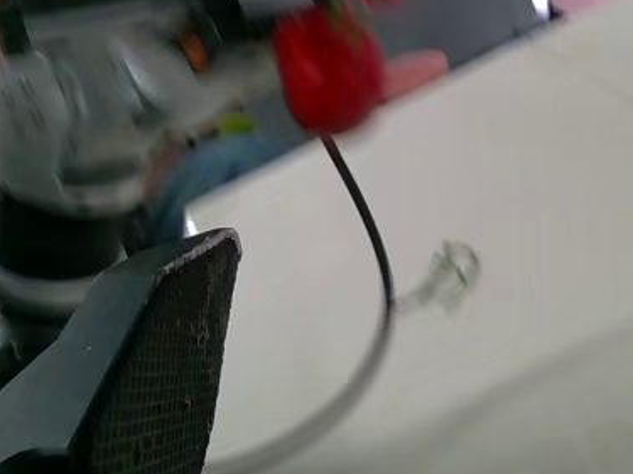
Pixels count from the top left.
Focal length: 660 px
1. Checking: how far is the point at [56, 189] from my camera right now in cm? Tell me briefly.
28cm from the camera.
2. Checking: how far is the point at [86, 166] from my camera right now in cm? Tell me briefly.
28cm from the camera.
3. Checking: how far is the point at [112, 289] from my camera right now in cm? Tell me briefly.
8cm from the camera.
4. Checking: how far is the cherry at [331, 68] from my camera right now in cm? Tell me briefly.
16cm from the camera.
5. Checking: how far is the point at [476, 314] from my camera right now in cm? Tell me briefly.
38cm from the camera.
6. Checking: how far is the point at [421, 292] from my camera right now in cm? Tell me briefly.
41cm from the camera.
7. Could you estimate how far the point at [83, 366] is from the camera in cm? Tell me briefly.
Its depth is about 7cm.
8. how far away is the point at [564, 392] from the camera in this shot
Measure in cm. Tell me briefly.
Estimated at 31cm.
